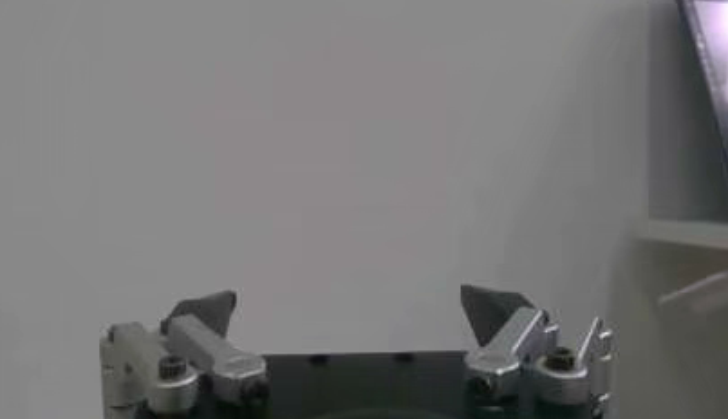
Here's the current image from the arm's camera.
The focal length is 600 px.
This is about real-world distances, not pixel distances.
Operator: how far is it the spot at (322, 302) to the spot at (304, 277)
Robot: approx 2.9 cm
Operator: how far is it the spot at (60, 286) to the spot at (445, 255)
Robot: approx 34.4 cm
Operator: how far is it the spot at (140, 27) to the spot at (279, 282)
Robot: approx 25.0 cm
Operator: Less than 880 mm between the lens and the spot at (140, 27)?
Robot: Yes.
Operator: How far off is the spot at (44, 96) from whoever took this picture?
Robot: About 46.3 cm from the camera.
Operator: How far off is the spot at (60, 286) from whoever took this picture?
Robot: 47.6 cm, roughly.
